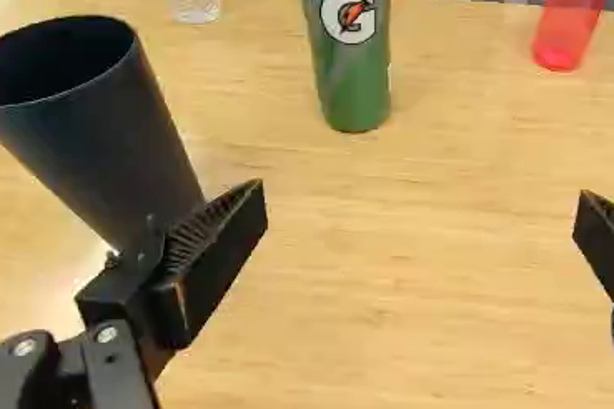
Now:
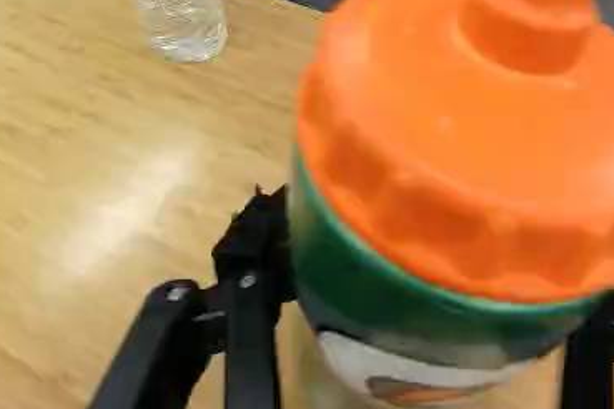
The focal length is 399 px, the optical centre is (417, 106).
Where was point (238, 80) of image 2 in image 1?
[239, 26]
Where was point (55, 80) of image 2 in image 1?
hidden
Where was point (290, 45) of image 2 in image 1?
[262, 4]
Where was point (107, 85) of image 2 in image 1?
[159, 43]
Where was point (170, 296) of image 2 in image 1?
on the gripper
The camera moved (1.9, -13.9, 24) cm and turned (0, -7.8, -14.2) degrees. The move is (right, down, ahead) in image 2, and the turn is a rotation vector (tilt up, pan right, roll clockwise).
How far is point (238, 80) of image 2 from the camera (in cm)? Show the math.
Same point in image 1: (239, 26)
Lens distortion: small
Corrected for the turn = (239, 26) rotated by (0, 7.8, 14.2) degrees = (324, -3)
Parallax in x = 324 - 238 = 86 px
Pixels from centre = 324 - 417 = -93 px
Depth = (focal length · move right - pixels from centre · move ahead) / parallax = (399 · 1.9 - (-93) · 24) / 86 = (758.1 - (-2232)) / 86 = 2990.1 / 86 = 34.8 cm
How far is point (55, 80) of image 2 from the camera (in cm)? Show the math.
Same point in image 1: hidden, so can't triangulate
Depth ≈ 32.5 cm
